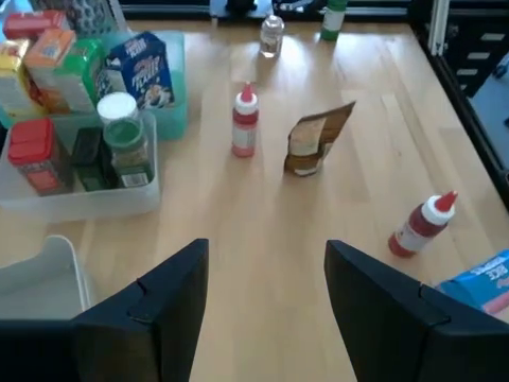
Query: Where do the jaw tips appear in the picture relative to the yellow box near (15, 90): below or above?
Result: Below.
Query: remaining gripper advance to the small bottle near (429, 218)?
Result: 22.8 centimetres.
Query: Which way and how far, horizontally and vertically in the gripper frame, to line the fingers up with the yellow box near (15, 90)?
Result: 28.3 centimetres left, 3.2 centimetres up.
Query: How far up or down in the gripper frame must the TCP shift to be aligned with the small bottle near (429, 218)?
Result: 8.8 centimetres down.
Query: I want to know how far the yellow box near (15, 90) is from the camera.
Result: 42.1 centimetres.
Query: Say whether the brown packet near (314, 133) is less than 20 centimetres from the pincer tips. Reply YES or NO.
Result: NO.
